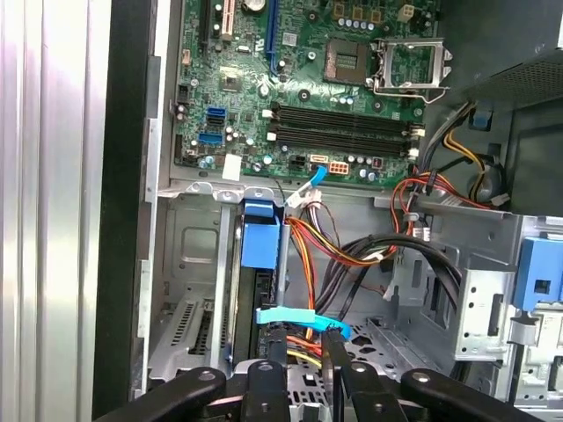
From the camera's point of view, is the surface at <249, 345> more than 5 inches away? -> yes
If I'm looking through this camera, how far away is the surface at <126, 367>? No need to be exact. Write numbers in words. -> eight inches
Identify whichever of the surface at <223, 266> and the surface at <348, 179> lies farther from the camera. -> the surface at <348, 179>
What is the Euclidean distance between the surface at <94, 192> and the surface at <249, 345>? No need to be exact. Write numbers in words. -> nine inches
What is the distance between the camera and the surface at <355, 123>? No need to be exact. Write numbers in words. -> fourteen inches
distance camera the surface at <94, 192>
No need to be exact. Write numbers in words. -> fourteen inches
